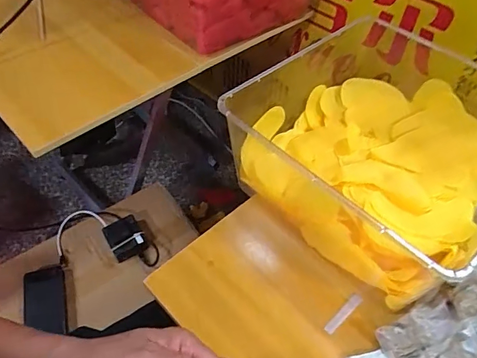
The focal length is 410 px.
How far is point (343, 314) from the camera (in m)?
0.46
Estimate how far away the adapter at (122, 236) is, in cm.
86.2
